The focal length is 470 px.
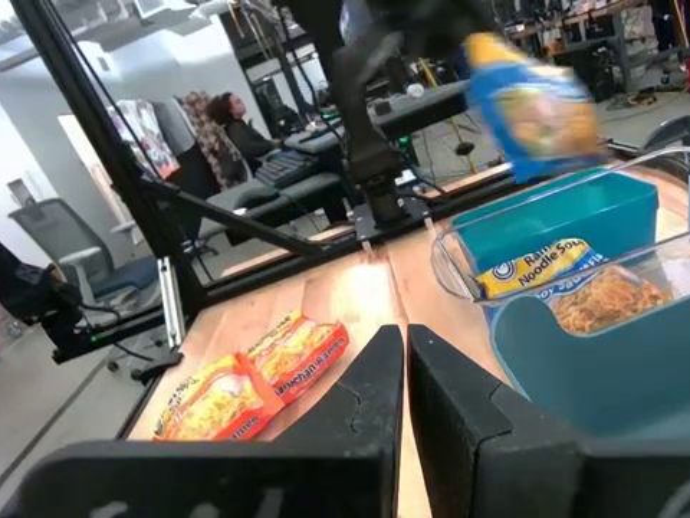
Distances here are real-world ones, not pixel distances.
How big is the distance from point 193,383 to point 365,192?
1.384 feet

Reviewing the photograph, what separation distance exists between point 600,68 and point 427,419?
4.671 meters

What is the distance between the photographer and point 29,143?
3.609 metres

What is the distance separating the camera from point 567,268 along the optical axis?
37.1 cm

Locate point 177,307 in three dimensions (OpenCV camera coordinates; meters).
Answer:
(-0.266, 0.077, 0.753)

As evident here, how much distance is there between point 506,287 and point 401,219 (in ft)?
1.279

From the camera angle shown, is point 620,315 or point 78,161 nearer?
point 620,315

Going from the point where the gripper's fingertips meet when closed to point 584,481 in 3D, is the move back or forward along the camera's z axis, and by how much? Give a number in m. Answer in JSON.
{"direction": "back", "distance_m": 0.075}

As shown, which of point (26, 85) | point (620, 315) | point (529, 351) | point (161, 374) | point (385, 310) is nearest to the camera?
point (529, 351)

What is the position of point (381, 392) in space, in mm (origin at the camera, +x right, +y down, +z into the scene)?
(6, 20, 70)

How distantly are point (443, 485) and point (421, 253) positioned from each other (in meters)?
0.609

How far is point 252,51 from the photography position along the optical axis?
414.8 cm

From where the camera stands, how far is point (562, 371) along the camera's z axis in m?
0.269

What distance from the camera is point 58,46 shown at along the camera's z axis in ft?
2.256

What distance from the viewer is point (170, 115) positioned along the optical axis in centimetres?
358.0

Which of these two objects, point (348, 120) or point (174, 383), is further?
point (348, 120)

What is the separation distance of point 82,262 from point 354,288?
2189 mm

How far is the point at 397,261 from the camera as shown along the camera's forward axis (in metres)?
0.682

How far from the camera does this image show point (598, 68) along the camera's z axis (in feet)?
12.731

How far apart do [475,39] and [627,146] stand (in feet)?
1.580

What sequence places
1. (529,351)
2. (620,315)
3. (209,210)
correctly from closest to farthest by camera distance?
(529,351) → (620,315) → (209,210)

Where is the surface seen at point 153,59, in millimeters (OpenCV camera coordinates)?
(-1636, -1701, 4033)

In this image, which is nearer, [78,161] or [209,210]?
[209,210]

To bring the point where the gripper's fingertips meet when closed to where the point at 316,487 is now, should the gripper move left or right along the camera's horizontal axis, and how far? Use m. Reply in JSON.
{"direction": "left", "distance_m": 0.017}

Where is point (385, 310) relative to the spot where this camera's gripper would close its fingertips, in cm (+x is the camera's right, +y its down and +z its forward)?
(3.5, 4.2, 44.8)

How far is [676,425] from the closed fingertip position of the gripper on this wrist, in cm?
26.4

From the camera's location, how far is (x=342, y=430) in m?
0.059
